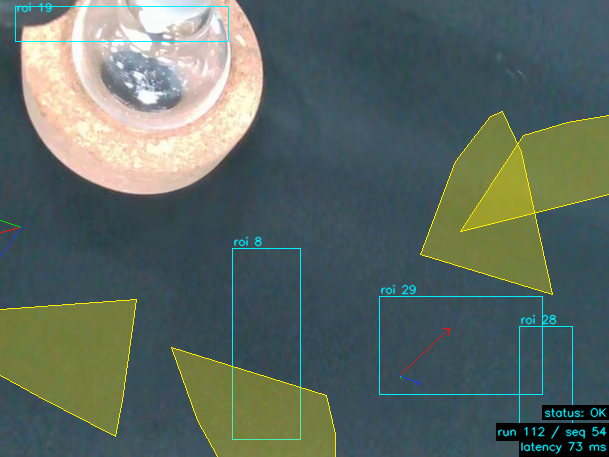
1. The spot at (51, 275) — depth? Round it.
23 centimeters.
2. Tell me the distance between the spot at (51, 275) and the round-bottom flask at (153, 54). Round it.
8 centimeters.
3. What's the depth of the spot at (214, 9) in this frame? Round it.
21 centimeters.
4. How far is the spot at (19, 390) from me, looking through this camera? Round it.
22 centimeters.
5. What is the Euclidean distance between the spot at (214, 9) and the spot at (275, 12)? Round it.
7 centimeters.
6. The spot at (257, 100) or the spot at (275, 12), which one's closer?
The spot at (257, 100).
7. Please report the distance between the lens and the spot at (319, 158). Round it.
28 centimeters.
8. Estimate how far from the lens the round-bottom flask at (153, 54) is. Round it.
21 centimeters.
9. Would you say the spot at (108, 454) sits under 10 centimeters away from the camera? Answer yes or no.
No.
